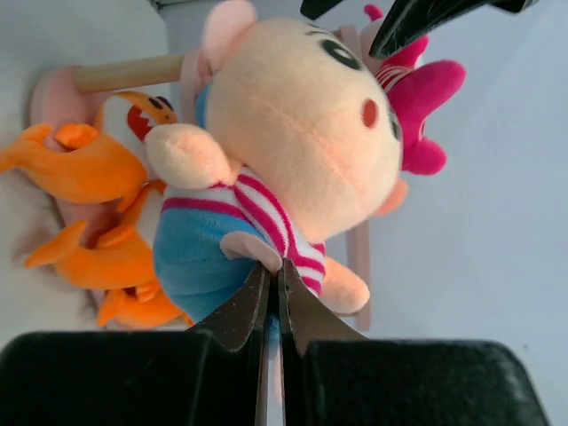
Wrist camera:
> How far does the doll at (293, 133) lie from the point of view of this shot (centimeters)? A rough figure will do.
15 cm
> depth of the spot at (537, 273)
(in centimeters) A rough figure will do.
71 cm
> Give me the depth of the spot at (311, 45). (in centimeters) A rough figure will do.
16 cm
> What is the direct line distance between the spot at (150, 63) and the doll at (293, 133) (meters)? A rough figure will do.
0.33 m
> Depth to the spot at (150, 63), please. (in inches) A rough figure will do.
16 in
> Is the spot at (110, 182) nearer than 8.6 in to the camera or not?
No
